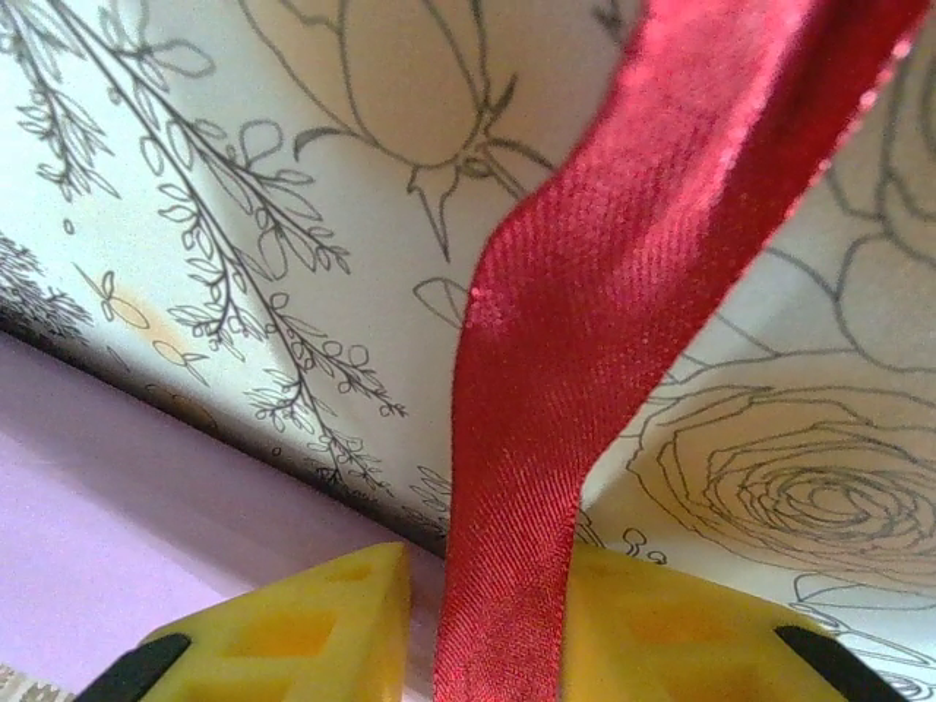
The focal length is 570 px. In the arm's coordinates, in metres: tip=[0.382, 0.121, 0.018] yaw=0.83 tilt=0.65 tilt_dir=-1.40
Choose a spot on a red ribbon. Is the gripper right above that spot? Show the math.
Red ribbon: pixel (736, 94)
Where the gripper would land: (479, 568)
Gap right in the picture: about 0.012 m
Gap up in the picture: about 0.079 m
Picture right, in the arm's axes = (cos(yaw), sin(yaw)) = (cos(0.83), sin(0.83)) = (0.675, 0.738)
Picture up, in the arm's axes = (-sin(yaw), cos(yaw)) = (-0.738, 0.675)
Move = gap right * picture right + gap up * picture up = 0.012 * (0.675, 0.738) + 0.079 * (-0.738, 0.675) = (-0.050, 0.062) m
Target = tip + move = (0.382, 0.121) + (-0.050, 0.062) = (0.332, 0.183) m
Length of the move = sqrt((-0.050)^2 + 0.062^2) = 0.080 m
Lined up (within 0.02 m)? 0.080 >= 0.02, so no
